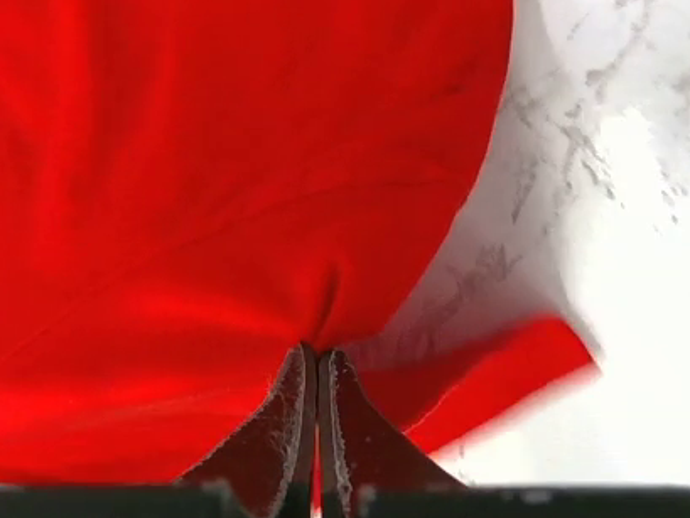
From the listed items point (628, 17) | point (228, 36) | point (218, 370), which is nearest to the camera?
point (628, 17)

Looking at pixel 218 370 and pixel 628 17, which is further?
pixel 218 370

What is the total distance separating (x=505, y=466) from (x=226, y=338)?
0.121 m

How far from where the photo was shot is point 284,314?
24.3 centimetres

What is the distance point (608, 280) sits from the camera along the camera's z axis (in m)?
0.233

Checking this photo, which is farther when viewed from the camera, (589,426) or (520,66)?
(589,426)

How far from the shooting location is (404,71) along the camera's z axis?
0.747 feet

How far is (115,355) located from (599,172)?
0.197m

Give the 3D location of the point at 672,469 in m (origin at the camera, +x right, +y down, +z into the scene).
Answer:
(0.121, 0.078, 0.243)

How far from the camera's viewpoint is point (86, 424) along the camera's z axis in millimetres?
276

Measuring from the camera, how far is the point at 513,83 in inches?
8.92

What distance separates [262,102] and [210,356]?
0.099 metres

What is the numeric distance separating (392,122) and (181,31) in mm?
82

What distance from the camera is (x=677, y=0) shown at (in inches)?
8.14

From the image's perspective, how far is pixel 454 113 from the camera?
23.0 centimetres

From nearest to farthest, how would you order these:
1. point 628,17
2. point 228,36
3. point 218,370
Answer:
point 628,17 < point 228,36 < point 218,370

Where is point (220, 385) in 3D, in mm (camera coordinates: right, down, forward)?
(-49, 50, 257)

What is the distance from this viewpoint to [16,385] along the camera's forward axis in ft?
0.919

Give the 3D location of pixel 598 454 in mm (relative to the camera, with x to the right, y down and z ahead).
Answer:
(96, 74, 250)

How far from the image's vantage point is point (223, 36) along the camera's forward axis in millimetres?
232

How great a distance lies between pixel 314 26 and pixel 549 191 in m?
0.099

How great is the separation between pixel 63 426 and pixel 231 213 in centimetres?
12.1
